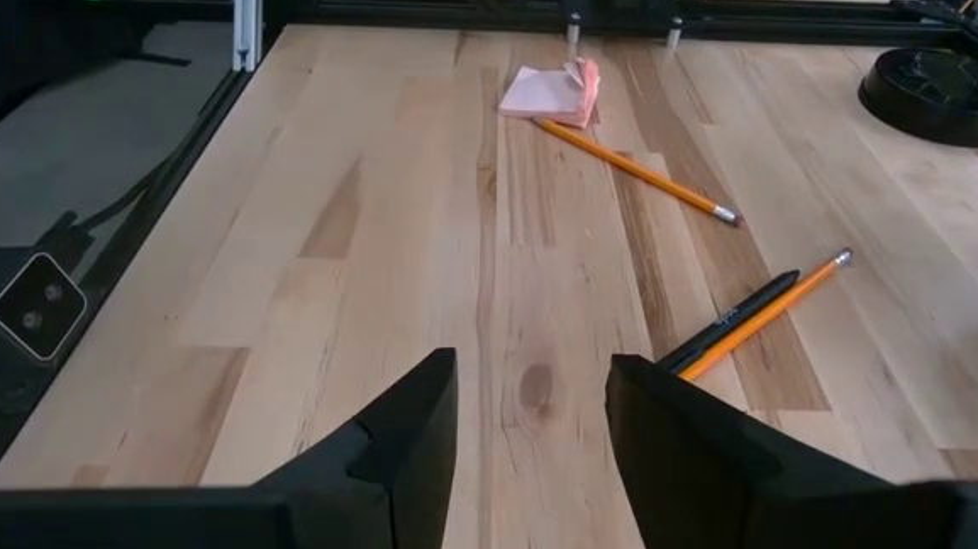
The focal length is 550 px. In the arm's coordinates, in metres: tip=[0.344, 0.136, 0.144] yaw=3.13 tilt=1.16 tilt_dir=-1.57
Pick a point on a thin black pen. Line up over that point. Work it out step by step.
Thin black pen: at (731, 322)
Spot straight below the gripper: below the picture
Gap right in the picture ≈ 0.124 m
Gap up in the picture ≈ 0.136 m
Picture right, in the arm's axes = (cos(yaw), sin(yaw)) = (cos(3.13), sin(3.13)) = (-1.000, 0.012)
Picture up, in the arm's axes = (-sin(yaw), cos(yaw)) = (-0.012, -1.000)
Move = gap right × picture right + gap up × picture up = 0.124 × (-1.000, 0.012) + 0.136 × (-0.012, -1.000) = (-0.126, -0.135) m
Goal = tip + move = (0.344, 0.136) + (-0.126, -0.135) = (0.218, 0.001) m
Distance to move = √((-0.126)² + (-0.135)²) = 0.185 m
Already lined up (within 0.02 m)? 0.185 ≥ 0.02, so no
